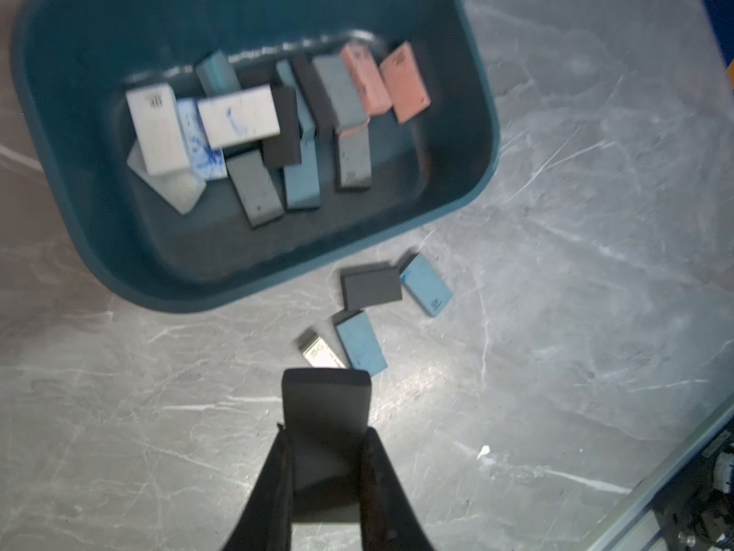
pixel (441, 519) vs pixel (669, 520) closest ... pixel (441, 519)
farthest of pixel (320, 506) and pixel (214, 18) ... pixel (214, 18)
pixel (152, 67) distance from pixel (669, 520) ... 22.8 inches
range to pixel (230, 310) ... 8.0 inches
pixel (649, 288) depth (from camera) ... 14.0 inches
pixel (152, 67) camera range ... 7.1 inches
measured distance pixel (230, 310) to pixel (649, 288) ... 16.1 inches
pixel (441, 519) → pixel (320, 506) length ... 8.9 inches
